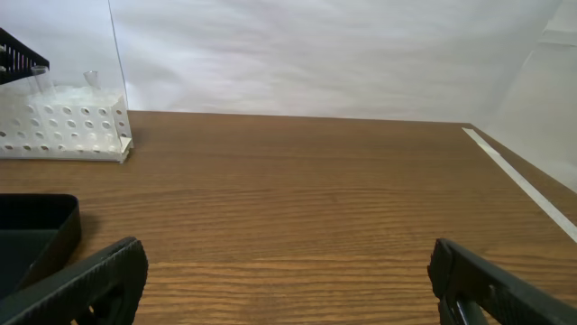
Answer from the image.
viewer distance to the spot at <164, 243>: 318 mm
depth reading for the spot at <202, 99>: 593 mm
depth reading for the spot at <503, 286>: 68 mm
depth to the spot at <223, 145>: 509 mm
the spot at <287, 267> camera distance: 308 mm
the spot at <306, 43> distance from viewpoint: 560 mm
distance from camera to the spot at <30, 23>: 484 mm
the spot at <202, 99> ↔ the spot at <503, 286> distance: 591 mm
